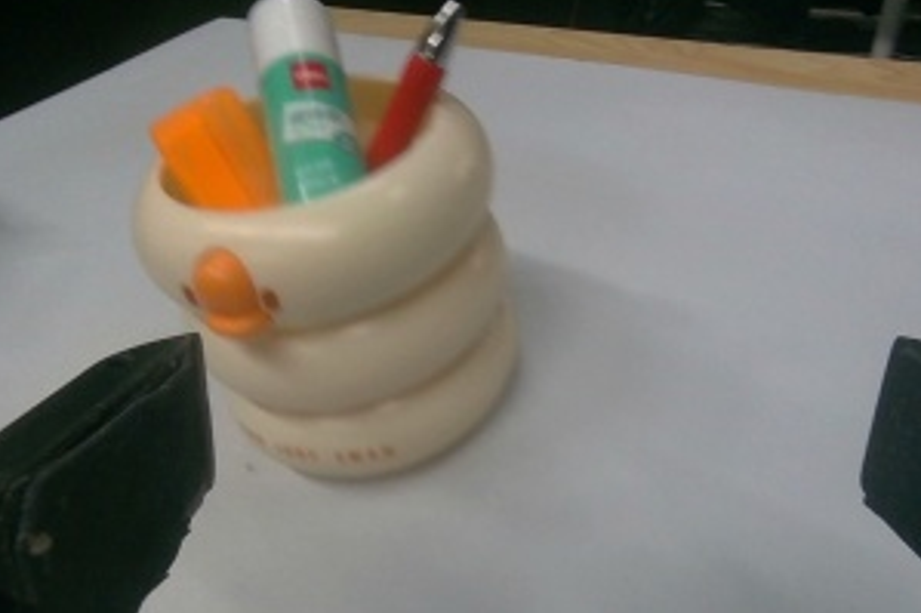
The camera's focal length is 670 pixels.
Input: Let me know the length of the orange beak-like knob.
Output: 0.021 m.
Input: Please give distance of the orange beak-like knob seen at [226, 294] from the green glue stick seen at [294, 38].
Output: 0.080 m.
